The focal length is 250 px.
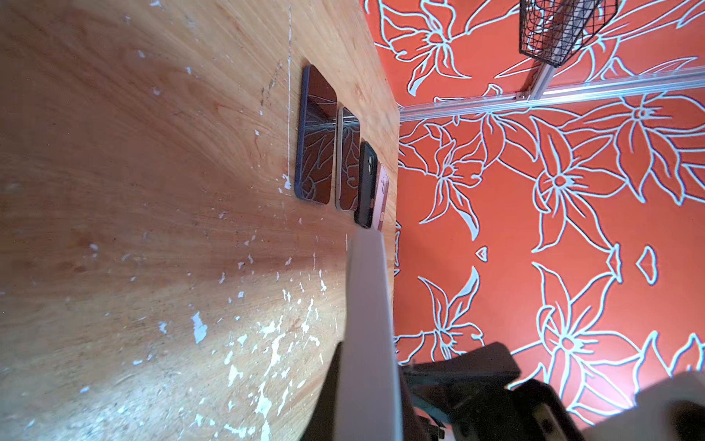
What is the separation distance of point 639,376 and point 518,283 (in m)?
0.304

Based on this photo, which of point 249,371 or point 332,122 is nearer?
point 249,371

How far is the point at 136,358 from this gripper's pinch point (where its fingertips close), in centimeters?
13.0

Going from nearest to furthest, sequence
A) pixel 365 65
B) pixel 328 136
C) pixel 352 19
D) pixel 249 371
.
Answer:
pixel 249 371 < pixel 328 136 < pixel 352 19 < pixel 365 65

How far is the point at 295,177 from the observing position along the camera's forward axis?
0.885ft

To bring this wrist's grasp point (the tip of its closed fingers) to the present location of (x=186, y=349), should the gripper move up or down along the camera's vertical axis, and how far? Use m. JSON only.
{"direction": "down", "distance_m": 0.033}

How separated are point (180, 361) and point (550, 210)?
2.800ft

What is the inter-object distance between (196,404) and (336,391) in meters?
0.169

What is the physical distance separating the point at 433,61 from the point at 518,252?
0.547 meters

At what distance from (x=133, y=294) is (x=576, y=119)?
0.979m

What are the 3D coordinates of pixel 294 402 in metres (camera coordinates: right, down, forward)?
(-0.070, 0.197, 0.273)

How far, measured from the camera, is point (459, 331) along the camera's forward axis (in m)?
0.738

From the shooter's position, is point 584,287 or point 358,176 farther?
point 584,287

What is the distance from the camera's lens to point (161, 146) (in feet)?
0.480

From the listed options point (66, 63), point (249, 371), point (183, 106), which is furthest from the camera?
point (249, 371)

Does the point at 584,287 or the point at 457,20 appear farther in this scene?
the point at 584,287

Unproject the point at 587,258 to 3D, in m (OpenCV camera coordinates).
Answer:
(0.605, 0.116, 0.653)

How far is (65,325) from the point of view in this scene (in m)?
0.110

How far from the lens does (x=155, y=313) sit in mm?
144

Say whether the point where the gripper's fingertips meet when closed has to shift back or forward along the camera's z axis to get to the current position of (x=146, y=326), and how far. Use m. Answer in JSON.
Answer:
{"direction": "forward", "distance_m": 0.046}

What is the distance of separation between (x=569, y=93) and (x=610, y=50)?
0.134 meters

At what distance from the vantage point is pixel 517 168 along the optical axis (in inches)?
29.08

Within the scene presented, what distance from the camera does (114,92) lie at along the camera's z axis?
0.412ft

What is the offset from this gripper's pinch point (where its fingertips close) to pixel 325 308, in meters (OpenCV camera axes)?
(-0.044, 0.072, 0.244)

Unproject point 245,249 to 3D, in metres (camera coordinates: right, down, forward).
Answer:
(-0.094, 0.029, 0.207)

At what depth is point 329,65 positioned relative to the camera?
346mm

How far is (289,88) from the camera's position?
0.261 meters
